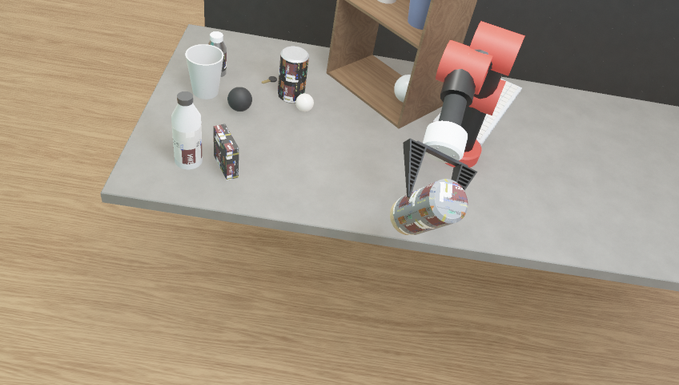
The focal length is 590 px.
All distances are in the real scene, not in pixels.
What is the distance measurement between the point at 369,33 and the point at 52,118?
1.531 meters

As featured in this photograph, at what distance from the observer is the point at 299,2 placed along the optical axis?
5.783ft

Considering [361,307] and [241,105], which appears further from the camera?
[361,307]

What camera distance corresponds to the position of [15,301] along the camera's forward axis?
1816 millimetres

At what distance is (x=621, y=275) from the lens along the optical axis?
3.912ft

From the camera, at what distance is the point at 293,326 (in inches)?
74.56

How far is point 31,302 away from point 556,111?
5.414 feet

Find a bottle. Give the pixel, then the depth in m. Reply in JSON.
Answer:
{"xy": [186, 132], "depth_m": 1.150}

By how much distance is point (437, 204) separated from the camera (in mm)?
911

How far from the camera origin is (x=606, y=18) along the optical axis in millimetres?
1720

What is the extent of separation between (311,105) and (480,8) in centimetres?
68.3

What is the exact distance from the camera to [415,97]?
1373mm

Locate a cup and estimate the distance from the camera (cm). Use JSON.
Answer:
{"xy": [204, 73], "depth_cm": 132.5}

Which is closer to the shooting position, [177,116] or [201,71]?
[177,116]

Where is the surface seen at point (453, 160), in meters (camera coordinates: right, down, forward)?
(0.199, -0.057, 1.024)

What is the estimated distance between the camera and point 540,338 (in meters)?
1.993

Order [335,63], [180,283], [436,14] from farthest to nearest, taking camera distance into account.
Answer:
1. [180,283]
2. [335,63]
3. [436,14]

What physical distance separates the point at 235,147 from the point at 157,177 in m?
0.177

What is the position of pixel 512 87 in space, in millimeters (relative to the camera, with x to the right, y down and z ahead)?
(465, -281, 1581)

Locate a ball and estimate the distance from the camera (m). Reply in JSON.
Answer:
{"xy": [239, 99], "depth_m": 1.333}
